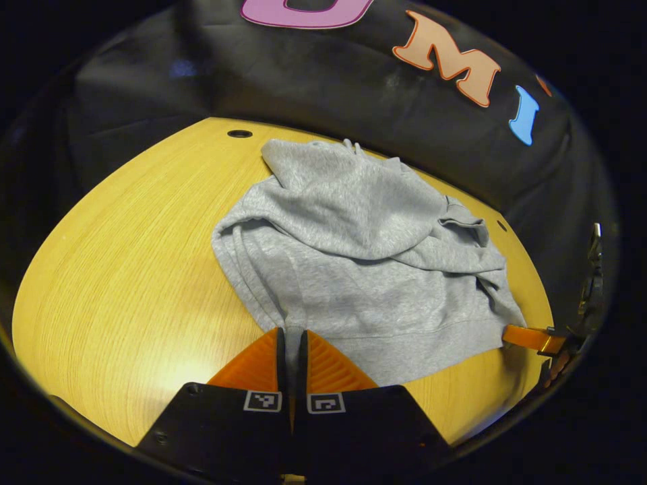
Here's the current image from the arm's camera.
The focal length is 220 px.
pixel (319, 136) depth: 18.1in.
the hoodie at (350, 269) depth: 7.1in.
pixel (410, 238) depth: 8.4in.
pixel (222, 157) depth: 11.1in.
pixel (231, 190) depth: 9.1in.
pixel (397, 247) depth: 8.0in.
